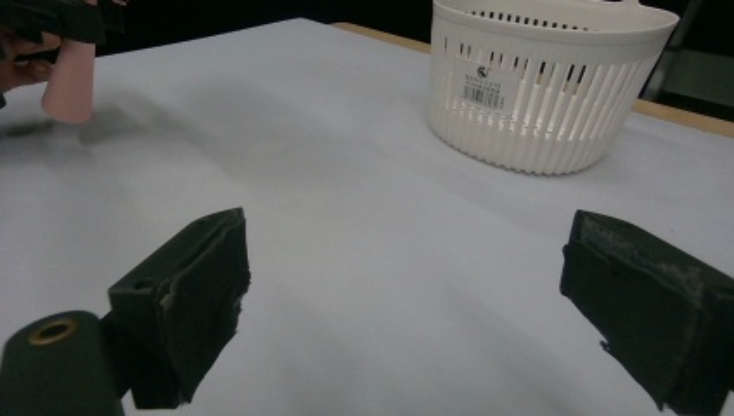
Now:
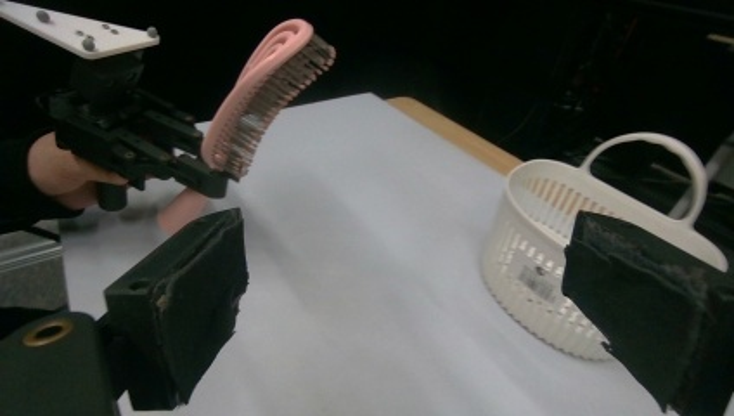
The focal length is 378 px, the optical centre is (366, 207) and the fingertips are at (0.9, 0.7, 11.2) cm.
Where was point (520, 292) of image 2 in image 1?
[467, 115]
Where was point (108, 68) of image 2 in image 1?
out of view
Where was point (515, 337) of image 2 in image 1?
[471, 171]
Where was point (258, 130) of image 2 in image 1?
out of view
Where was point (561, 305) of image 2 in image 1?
[512, 108]
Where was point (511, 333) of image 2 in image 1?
[467, 168]
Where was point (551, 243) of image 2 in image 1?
[490, 27]
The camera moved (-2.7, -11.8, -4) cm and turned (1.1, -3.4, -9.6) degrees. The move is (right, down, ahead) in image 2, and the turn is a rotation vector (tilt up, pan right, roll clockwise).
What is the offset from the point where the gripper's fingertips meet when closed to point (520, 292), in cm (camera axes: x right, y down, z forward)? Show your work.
Match in image 1: (467, 115)
Lens distortion: small
Corrected for the turn = (467, 115) rotated by (-1.1, 3.4, 9.6) degrees = (505, 141)
Disparity in y = 141 - 292 = -151 px
Pixels from centre = 141 - 207 = -66 px
Depth = (focal length · move down - pixels from centre · move ahead) / disparity = (378 · (-11.8) - (-66) · (-4)) / (-151) = (-4460.4 - 264) / (-151) = -4724.4 / (-151) = 31.3 cm
Right of the camera = (x - centre x) · depth / focal length = (520 - 366) · 31.3 / 378 = 12.8 cm
Down from the camera = (y - centre y) · depth / focal length = (292 - 207) · 31.3 / 378 = 7.0 cm
From the fingertips = (right, down, depth) - fingertips = (12.8, 7.0, 31.3) - (0.9, 0.7, 11.2) = (11.9, 6.3, 20.1) cm
Is that point where the fingertips would close? no
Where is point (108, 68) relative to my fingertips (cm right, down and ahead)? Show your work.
Match in image 1: out of view, so can't triangulate
Depth by eye ≈ 26.2 cm
Right of the camera ≈ -18.1 cm
Down from the camera ≈ -9.7 cm
From the fingertips = (right, down, depth) - fingertips = (-18.1, -9.7, 26.2) - (0.9, 0.7, 11.2) = (-19.0, -10.4, 15.0) cm
Is that point where the fingertips would close? no
